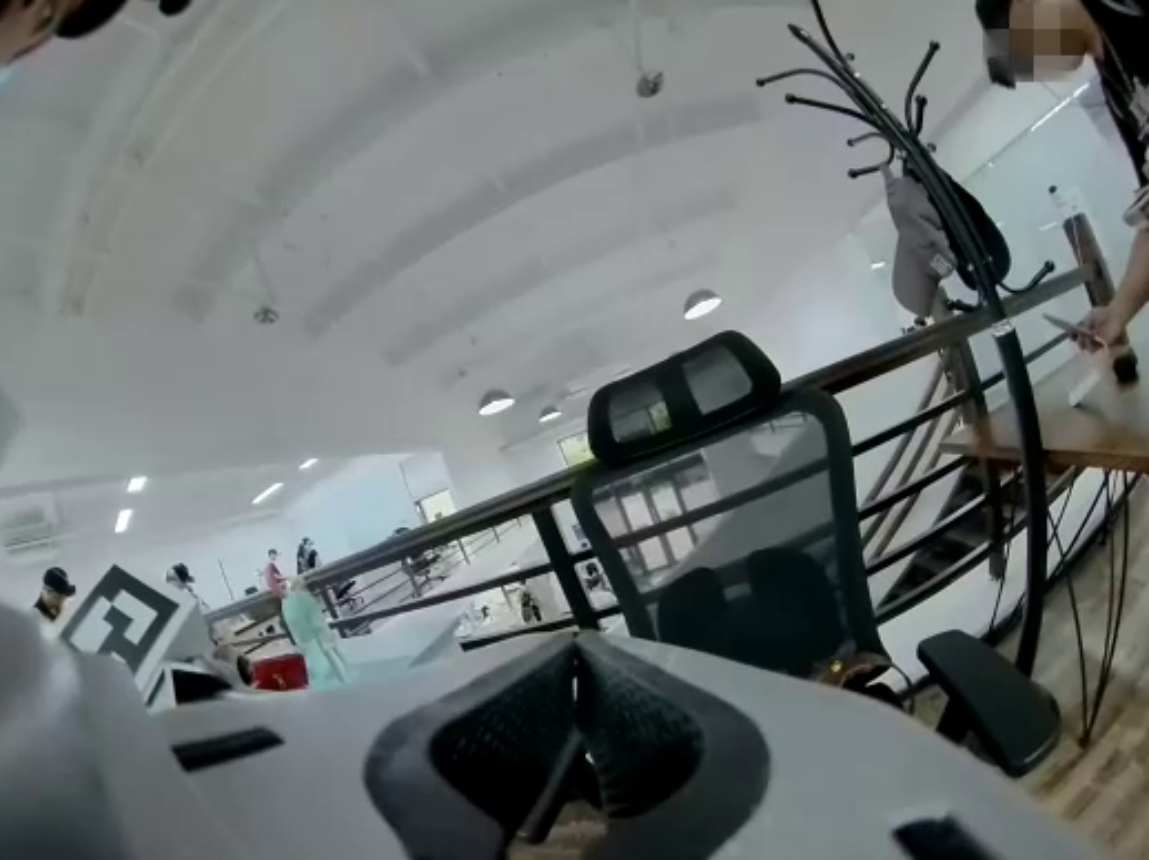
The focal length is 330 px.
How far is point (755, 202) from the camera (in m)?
2.901
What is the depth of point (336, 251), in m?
2.299
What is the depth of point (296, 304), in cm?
253.5
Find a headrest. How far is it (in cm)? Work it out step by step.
Position in the image: (717, 382)
Edge pixels: (588, 437), (767, 360)
Apparent size = √((767 - 588)² + (437 - 360)²) = 195 px
Real size ≈ 34.1 cm
Depth = focal length · real size / apparent size = 330 · 34.1 / 195 = 57.7 cm
